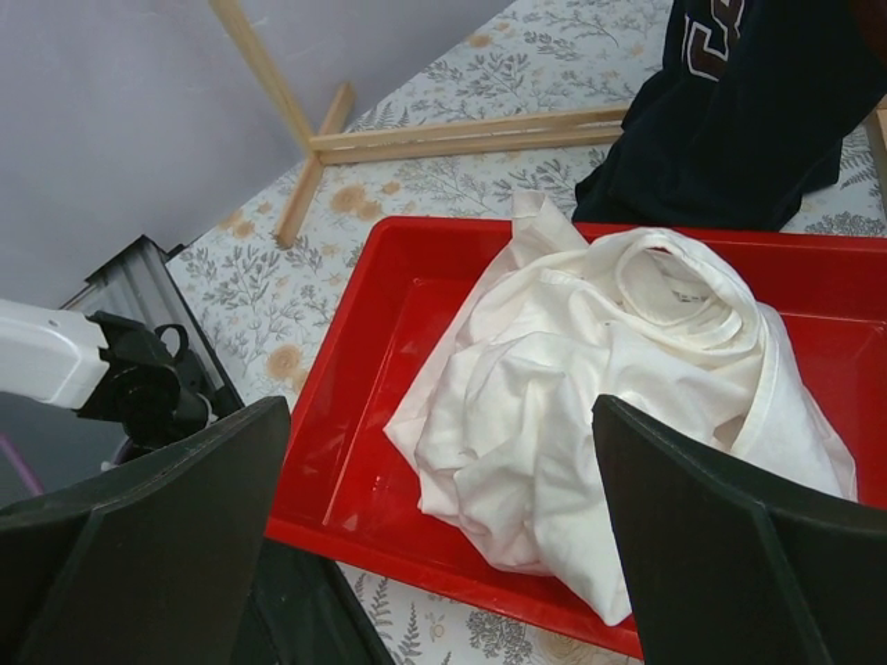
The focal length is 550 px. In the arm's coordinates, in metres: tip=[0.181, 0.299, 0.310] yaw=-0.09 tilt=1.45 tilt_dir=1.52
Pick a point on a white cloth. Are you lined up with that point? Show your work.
White cloth: at (568, 319)
Going straight down, the gripper lands at: (541, 550)
Gap right in the picture: about 0.033 m
Gap up in the picture: about 0.151 m
Picture right, in the arm's axes = (cos(yaw), sin(yaw)) = (cos(-0.09), sin(-0.09)) = (0.996, -0.090)
Picture up, in the arm's axes = (-sin(yaw), cos(yaw)) = (0.090, 0.996)
Move = gap right * picture right + gap up * picture up = 0.033 * (0.996, -0.090) + 0.151 * (0.090, 0.996) = (0.046, 0.147) m
Goal = tip + move = (0.181, 0.299) + (0.046, 0.147) = (0.227, 0.446) m
Distance to move = sqrt(0.046^2 + 0.147^2) = 0.154 m
Lined up (within 0.02 m)? 0.154 >= 0.02, so no
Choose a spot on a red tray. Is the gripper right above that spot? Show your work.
Red tray: at (347, 499)
Going straight down, the gripper lands at: (541, 550)
Gap right in the picture: about -0.171 m
Gap up in the picture: about 0.069 m
Picture right, in the arm's axes = (cos(yaw), sin(yaw)) = (cos(-0.09), sin(-0.09)) = (0.996, -0.090)
Picture up, in the arm's axes = (-sin(yaw), cos(yaw)) = (0.090, 0.996)
Move = gap right * picture right + gap up * picture up = -0.171 * (0.996, -0.090) + 0.069 * (0.090, 0.996) = (-0.164, 0.084) m
Goal = tip + move = (0.181, 0.299) + (-0.164, 0.084) = (0.017, 0.383) m
Distance to move = sqrt((-0.164)^2 + 0.084^2) = 0.184 m
Lined up (within 0.02 m)? 0.184 >= 0.02, so no
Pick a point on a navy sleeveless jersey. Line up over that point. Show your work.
Navy sleeveless jersey: at (756, 97)
Going straight down, the gripper lands at: (541, 550)
Gap right in the picture: about 0.160 m
Gap up in the picture: about 0.227 m
Picture right, in the arm's axes = (cos(yaw), sin(yaw)) = (cos(-0.09), sin(-0.09)) = (0.996, -0.090)
Picture up, in the arm's axes = (-sin(yaw), cos(yaw)) = (0.090, 0.996)
Move = gap right * picture right + gap up * picture up = 0.160 * (0.996, -0.090) + 0.227 * (0.090, 0.996) = (0.180, 0.212) m
Goal = tip + move = (0.181, 0.299) + (0.180, 0.212) = (0.361, 0.511) m
Distance to move = sqrt(0.180^2 + 0.212^2) = 0.278 m
Lined up before moving (within 0.02 m)? 0.278 >= 0.02, so no
